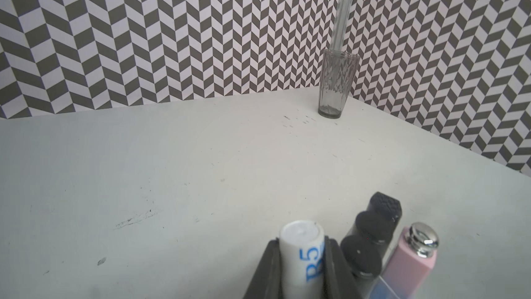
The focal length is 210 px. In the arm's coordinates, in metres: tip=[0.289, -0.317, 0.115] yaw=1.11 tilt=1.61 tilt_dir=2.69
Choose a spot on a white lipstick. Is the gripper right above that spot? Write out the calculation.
White lipstick: at (301, 253)
Spot straight below the gripper: (296, 244)
Gap right in the picture: about 0.001 m
Gap up in the picture: about -0.011 m
Picture right, in the arm's axes = (cos(yaw), sin(yaw)) = (cos(1.11), sin(1.11)) = (0.445, 0.896)
Picture up, in the arm's axes = (-sin(yaw), cos(yaw)) = (-0.896, 0.445)
Move = gap right * picture right + gap up * picture up = 0.001 * (0.445, 0.896) + (-0.011) * (-0.896, 0.445) = (0.010, -0.004) m
New position = tip + move = (0.289, -0.317) + (0.010, -0.004) = (0.299, -0.321) m
Length of the move = sqrt(0.010^2 + (-0.004)^2) = 0.011 m
Lined up (within 0.02 m)? 0.011 < 0.02, so yes
